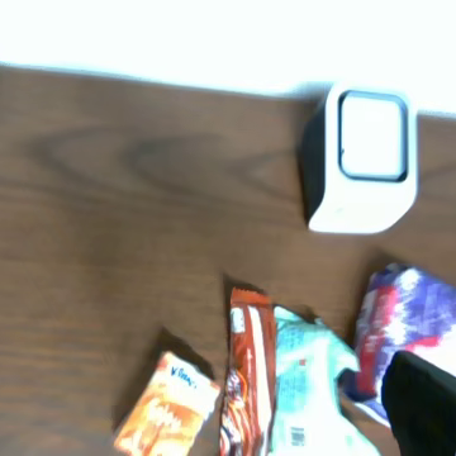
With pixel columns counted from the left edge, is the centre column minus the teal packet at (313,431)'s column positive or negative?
Negative.
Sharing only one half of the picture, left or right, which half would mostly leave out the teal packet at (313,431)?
Left.
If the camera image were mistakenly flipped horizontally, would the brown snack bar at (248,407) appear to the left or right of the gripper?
Left.
